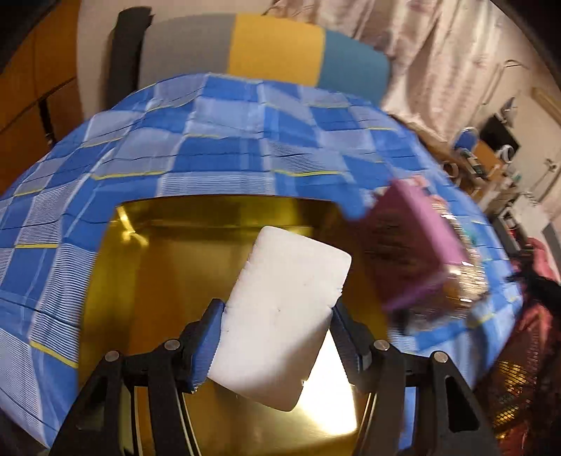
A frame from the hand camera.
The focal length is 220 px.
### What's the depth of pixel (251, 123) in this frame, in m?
It's 0.465m away.

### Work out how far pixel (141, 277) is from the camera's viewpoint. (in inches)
Looks like 8.2in.

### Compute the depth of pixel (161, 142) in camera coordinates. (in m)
I'd say 0.357m.

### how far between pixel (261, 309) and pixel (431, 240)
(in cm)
Somewhere around 14.1cm.

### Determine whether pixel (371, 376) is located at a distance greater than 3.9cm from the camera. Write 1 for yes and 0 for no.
1

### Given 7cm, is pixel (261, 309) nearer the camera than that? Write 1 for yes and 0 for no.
0

